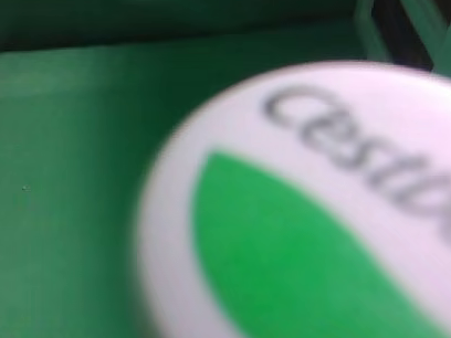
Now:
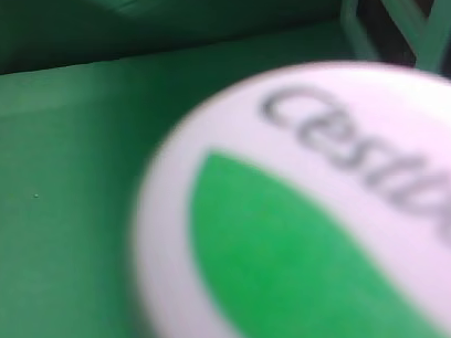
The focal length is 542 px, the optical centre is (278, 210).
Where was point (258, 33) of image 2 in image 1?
[267, 27]
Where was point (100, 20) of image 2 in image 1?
[102, 3]
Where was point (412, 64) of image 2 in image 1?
[429, 69]
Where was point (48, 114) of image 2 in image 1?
[42, 98]
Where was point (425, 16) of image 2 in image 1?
[446, 20]
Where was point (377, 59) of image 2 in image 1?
[389, 61]
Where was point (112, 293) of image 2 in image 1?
[99, 293]
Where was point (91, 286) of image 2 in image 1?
[77, 285]
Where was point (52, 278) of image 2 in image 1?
[36, 274]
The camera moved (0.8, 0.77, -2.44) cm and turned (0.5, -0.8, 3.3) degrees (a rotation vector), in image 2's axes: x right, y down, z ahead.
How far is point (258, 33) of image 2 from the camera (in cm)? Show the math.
Same point in image 1: (267, 27)
Lens distortion: small
With the camera's turn undone = (267, 27) rotated by (-0.5, 0.8, -3.3) degrees = (264, 33)
Shift in x = 264 - 258 = 6 px, too small to triangulate
Depth by eye ≈ 63.3 cm
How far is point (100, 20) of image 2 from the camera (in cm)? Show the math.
Same point in image 1: (102, 3)
Lens distortion: small
With the camera's turn undone = (102, 3) rotated by (-0.5, 0.8, -3.3) degrees = (99, 19)
Shift in x = 99 - 100 = -1 px, too small to triangulate
Depth by eye ≈ 56.2 cm
